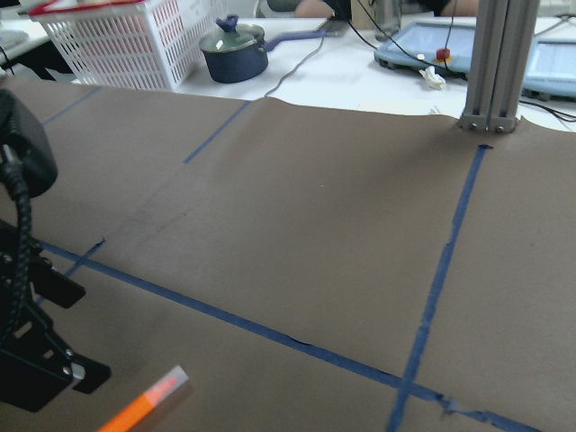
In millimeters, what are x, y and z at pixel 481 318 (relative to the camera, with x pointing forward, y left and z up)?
(369, -170, -92)

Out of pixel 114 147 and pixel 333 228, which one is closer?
pixel 333 228

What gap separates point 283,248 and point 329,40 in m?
0.874

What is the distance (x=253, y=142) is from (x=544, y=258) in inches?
16.66

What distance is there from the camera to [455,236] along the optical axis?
44.3 centimetres

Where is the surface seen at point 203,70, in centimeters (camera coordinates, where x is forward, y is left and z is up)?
(115.2, 23.6, 39.9)

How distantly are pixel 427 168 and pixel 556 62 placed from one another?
50.3 centimetres

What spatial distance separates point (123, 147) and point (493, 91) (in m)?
0.577

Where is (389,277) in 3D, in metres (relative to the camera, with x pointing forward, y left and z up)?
(0.419, -0.101, -0.064)

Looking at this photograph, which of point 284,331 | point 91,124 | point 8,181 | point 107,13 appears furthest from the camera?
point 107,13

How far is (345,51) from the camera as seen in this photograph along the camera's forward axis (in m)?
1.092

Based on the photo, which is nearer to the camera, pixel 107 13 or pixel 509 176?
pixel 509 176

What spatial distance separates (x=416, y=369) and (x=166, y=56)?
0.933m

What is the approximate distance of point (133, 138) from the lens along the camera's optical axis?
28.88 inches

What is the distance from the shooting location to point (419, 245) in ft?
1.452

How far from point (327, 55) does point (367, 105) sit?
0.304 m

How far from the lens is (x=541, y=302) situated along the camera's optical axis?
0.370 metres

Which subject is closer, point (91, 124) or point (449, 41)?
point (91, 124)

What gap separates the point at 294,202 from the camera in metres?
0.531

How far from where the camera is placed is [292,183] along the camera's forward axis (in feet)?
1.838

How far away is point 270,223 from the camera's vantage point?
0.509 meters

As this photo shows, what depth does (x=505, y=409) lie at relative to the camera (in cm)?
31.2

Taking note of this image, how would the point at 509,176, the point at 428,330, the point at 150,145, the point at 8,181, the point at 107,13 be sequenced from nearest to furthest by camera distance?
1. the point at 8,181
2. the point at 428,330
3. the point at 509,176
4. the point at 150,145
5. the point at 107,13
